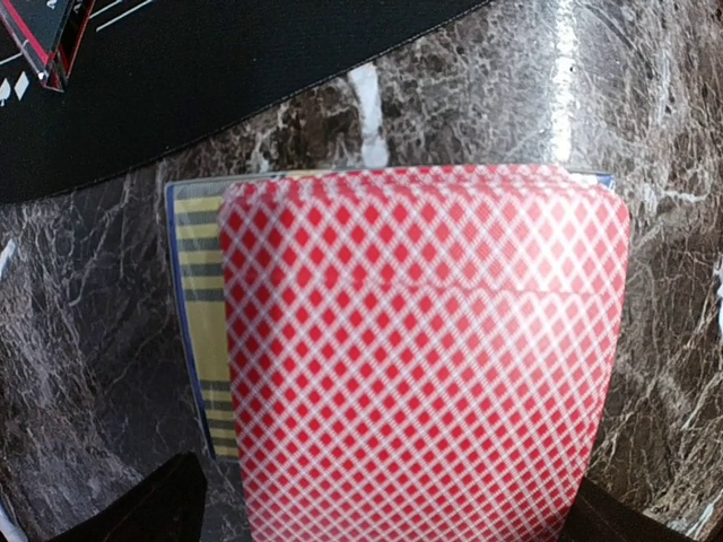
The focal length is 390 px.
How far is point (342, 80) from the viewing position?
0.266ft

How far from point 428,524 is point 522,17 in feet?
0.377

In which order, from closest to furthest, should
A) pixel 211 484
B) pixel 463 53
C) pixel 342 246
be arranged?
pixel 342 246 < pixel 463 53 < pixel 211 484

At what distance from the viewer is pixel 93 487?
4.63 inches

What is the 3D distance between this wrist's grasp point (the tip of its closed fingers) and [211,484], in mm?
54

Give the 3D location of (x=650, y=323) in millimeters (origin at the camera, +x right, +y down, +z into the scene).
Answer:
(86, 15, 88)

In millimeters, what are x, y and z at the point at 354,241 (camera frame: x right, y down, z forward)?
(0, -4, 53)

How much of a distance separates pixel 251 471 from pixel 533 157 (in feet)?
0.296

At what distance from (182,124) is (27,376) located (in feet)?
0.376

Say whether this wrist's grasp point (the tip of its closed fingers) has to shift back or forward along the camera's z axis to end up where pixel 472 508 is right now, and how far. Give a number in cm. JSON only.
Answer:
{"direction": "back", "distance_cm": 3.0}

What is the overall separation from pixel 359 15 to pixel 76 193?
0.298ft

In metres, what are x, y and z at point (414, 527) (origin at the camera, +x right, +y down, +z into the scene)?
(0.012, 0.050, 0.064)

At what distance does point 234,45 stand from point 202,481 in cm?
11.4

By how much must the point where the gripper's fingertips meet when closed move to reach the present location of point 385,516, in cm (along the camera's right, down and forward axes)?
(0.4, -0.8, -2.9)

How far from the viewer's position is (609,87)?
0.248 feet

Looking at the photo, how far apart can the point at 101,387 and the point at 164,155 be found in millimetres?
78

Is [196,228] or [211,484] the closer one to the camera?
[196,228]

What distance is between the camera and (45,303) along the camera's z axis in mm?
100

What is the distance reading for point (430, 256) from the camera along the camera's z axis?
53 millimetres

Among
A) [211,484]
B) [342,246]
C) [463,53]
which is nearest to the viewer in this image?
[342,246]

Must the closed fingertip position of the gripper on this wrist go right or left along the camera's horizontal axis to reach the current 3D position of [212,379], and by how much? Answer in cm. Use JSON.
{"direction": "left", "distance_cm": 3.2}

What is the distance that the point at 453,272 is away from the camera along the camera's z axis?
0.053 metres

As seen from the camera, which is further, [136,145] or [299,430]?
[136,145]

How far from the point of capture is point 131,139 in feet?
0.279

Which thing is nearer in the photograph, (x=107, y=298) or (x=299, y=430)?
(x=299, y=430)

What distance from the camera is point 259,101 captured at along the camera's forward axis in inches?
3.20

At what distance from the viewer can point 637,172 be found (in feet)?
0.261
